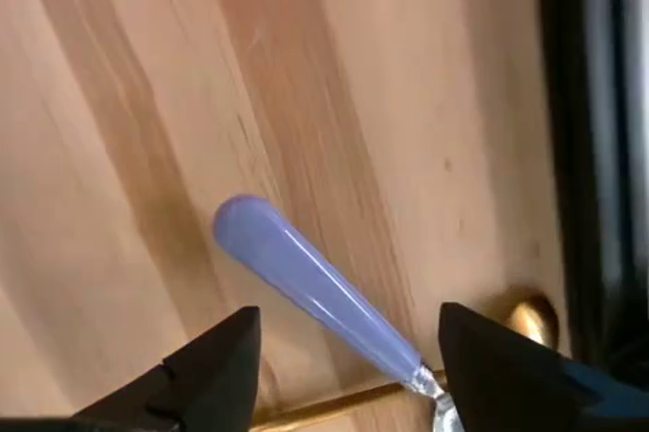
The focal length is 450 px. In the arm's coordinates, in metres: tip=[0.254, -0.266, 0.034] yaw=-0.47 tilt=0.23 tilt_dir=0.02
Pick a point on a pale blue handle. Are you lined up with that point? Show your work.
Pale blue handle: pixel (257, 235)
Where the gripper would land: (323, 282)
Offset right in the image ≈ -0.020 m
Offset up in the image ≈ 0.016 m
Image right, in the arm's axes = (cos(yaw), sin(yaw)) = (cos(-0.47), sin(-0.47)) = (0.892, -0.453)
Image up, in the arm's axes = (-sin(yaw), cos(yaw)) = (0.453, 0.892)
Move = offset right × image right + offset up × image up = -0.020 × (0.892, -0.453) + 0.016 × (0.453, 0.892) = (-0.011, 0.023) m
Goal = tip + move = (0.254, -0.266) + (-0.011, 0.023) = (0.243, -0.243) m
Distance to move = √((-0.011)² + 0.023²) = 0.025 m
Lined up (within 0.02 m)? 0.025 ≥ 0.02, so no
